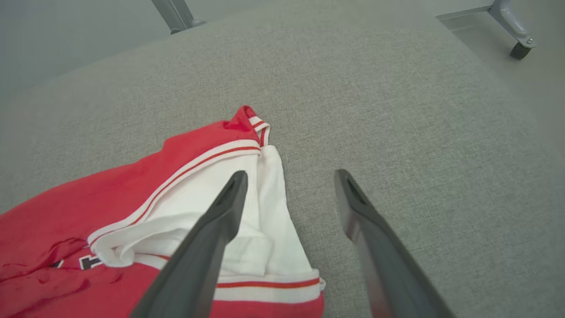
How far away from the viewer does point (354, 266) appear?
0.162m

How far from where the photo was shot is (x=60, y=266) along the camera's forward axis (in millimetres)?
184

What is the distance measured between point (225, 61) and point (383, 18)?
0.721 ft

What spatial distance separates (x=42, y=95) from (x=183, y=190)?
355 millimetres

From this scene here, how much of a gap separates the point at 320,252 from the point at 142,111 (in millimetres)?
251

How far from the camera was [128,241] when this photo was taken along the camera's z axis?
162 millimetres

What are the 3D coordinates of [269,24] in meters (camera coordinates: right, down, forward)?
(-0.017, -0.194, 0.312)

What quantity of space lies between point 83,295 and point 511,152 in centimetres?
39.2

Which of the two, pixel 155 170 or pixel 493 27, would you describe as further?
pixel 493 27

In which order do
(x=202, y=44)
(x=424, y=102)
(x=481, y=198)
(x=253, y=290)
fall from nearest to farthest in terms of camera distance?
(x=253, y=290) → (x=481, y=198) → (x=424, y=102) → (x=202, y=44)

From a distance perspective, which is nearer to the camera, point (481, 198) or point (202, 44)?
point (481, 198)

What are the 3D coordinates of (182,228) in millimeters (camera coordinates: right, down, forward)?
(-72, 51, 157)

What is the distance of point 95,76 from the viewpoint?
31.9 centimetres

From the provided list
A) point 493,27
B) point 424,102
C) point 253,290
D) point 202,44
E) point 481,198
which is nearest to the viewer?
point 253,290

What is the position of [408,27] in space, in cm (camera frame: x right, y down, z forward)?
(16.4, -16.8, 27.3)

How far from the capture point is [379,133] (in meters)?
0.203

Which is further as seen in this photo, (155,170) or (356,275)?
(155,170)

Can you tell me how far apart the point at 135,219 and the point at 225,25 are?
0.962 ft

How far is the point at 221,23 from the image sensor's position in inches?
12.85

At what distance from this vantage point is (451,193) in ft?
0.570

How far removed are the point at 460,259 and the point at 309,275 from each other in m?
0.115

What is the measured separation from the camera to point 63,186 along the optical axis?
0.208 metres

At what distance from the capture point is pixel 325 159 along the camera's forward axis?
0.198 metres
